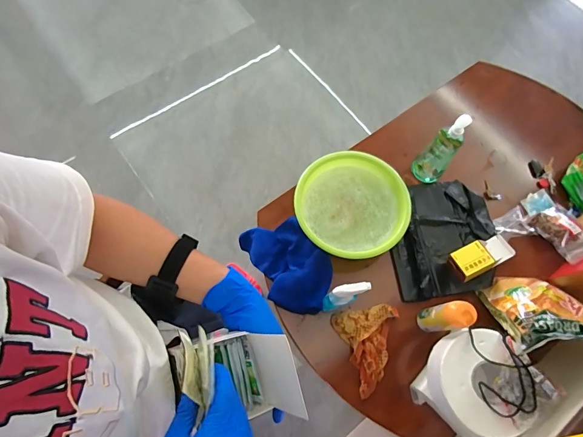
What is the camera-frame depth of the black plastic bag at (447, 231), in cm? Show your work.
Edge pixels: (441, 182), (441, 297)
Actual span parallel to the image plane ≈ 36.0 cm
Apparent span = 297 − 182 = 115 px
Focal length ≈ 350 px
Depth = focal length × actual span / apparent span = 350 × 36.0 / 115 = 109.6 cm
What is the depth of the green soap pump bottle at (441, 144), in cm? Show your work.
Edge pixels: (471, 116), (416, 179)
Actual span parallel to the image plane ≈ 25.0 cm
Apparent span = √((471 − 416)² + (179 − 116)²) = 84 px
Depth = focal length × actual span / apparent span = 350 × 25.0 / 84 = 104.2 cm
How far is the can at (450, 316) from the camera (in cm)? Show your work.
Edge pixels: (416, 321), (477, 311)
Actual span parallel to the image plane ≈ 16.0 cm
Apparent span = √((477 − 416)² + (321 − 311)²) = 62 px
Depth = focal length × actual span / apparent span = 350 × 16.0 / 62 = 90.3 cm
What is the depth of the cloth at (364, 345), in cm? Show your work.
Edge pixels: (364, 308), (364, 399)
Actual span parallel to the image plane ≈ 25.5 cm
Apparent span = 399 − 308 = 91 px
Depth = focal length × actual span / apparent span = 350 × 25.5 / 91 = 98.1 cm
